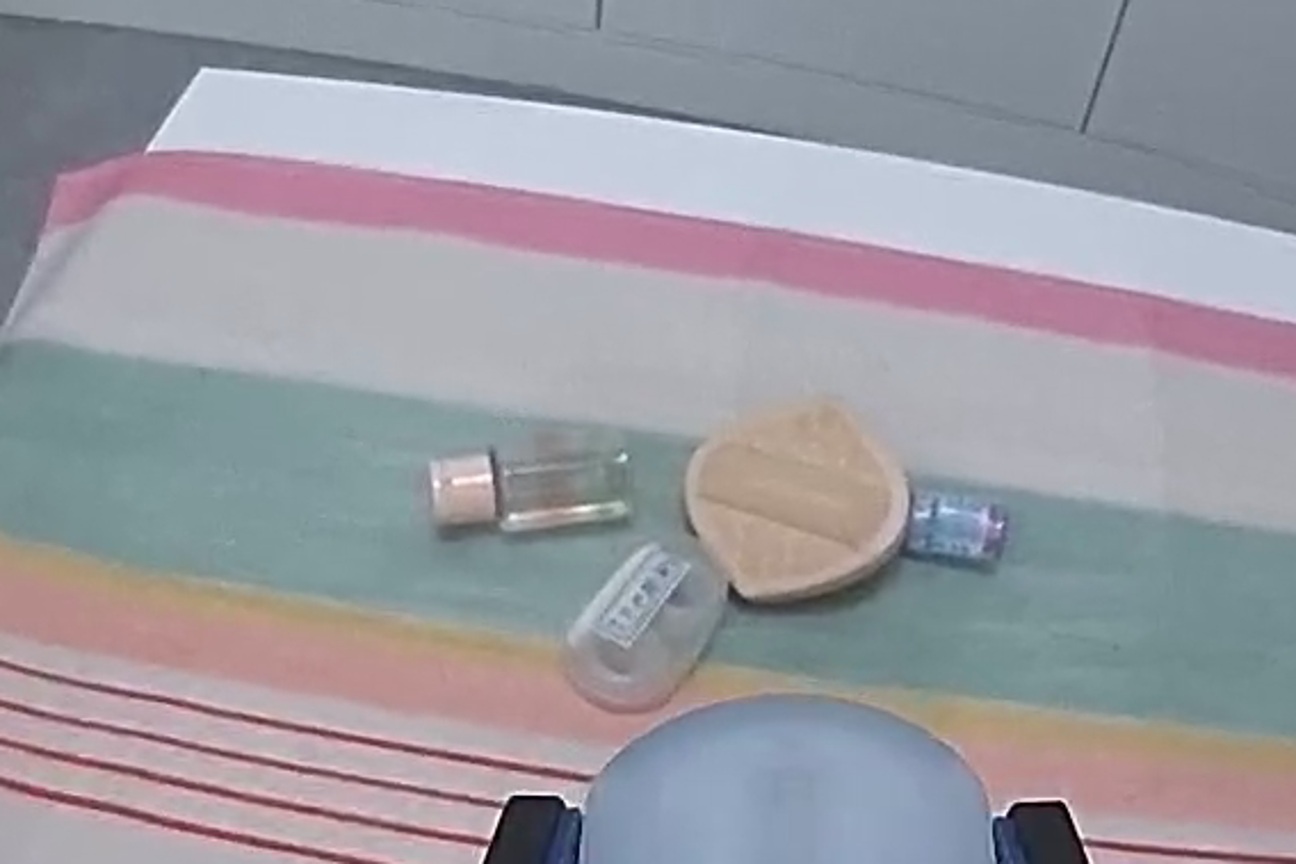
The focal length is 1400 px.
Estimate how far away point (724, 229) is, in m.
0.529
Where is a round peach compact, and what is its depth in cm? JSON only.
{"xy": [797, 507], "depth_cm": 41.5}
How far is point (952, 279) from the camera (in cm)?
52.7
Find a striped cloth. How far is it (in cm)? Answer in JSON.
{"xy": [329, 776], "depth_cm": 36.1}
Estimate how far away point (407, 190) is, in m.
0.519
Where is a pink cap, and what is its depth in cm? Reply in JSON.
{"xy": [462, 488], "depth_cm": 40.5}
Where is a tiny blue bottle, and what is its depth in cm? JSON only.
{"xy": [957, 523], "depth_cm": 42.7}
